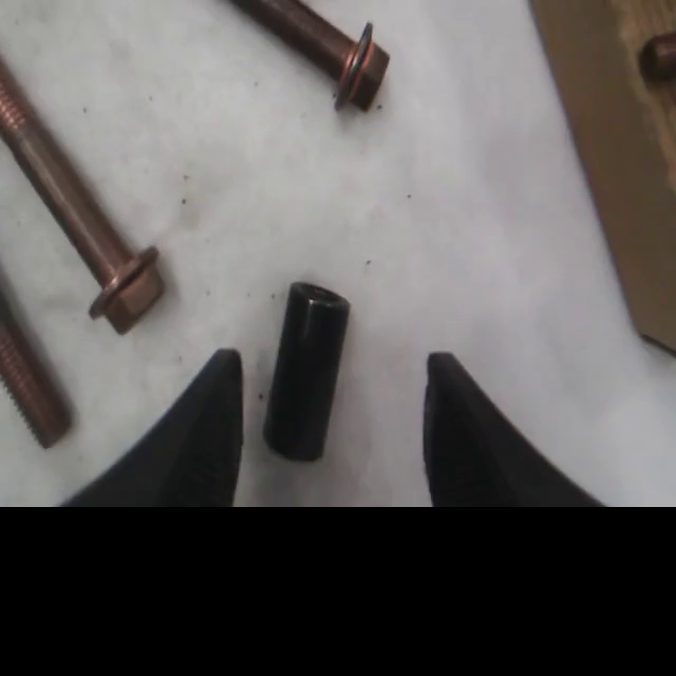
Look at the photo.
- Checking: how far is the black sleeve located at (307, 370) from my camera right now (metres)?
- Approx. 0.131 m
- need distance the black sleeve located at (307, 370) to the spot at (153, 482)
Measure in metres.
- Approx. 0.058 m
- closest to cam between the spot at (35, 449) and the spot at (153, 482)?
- The spot at (153, 482)
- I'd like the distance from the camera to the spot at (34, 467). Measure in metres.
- Approx. 0.140 m
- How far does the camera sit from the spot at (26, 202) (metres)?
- Approx. 0.134 m
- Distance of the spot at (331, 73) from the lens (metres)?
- Approx. 0.141 m
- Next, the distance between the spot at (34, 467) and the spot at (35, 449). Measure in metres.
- Approx. 0.005 m
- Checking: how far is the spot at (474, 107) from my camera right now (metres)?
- Approx. 0.151 m
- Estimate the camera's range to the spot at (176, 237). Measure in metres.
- Approx. 0.141 m
